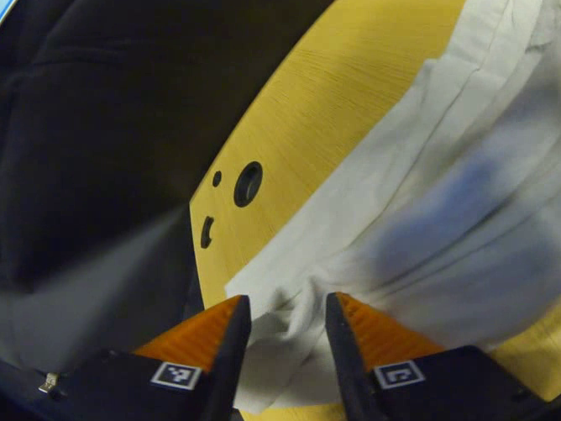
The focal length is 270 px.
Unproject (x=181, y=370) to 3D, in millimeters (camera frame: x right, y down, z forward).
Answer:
(-31, 59, 67)

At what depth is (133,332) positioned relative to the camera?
395 mm

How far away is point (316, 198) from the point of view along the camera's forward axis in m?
0.19

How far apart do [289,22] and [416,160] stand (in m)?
0.36

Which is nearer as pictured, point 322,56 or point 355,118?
point 355,118

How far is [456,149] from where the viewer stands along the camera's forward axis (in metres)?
0.11

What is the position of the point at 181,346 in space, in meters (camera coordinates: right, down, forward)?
(-0.039, 0.063, 0.090)

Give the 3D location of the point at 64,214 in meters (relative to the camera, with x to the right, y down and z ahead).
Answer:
(-0.367, 0.021, 0.349)

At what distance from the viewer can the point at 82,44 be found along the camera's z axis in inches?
8.69

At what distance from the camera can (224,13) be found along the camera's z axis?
0.29 meters

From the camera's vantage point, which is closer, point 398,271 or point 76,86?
point 398,271

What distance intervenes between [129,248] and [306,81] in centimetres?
42.2

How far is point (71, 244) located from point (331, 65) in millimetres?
505

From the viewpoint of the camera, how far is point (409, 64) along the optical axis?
152 millimetres

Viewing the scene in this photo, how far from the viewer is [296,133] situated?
0.24 m

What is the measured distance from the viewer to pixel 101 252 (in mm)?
401

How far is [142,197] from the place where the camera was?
414mm

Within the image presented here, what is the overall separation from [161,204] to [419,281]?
0.43 meters

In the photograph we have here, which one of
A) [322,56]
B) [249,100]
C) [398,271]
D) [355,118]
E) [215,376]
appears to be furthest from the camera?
[249,100]

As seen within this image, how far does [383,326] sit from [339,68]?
24.3 cm

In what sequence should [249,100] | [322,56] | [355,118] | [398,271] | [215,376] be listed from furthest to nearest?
[249,100]
[322,56]
[355,118]
[398,271]
[215,376]

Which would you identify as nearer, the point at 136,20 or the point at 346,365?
the point at 346,365

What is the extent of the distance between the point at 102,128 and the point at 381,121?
37.6 cm
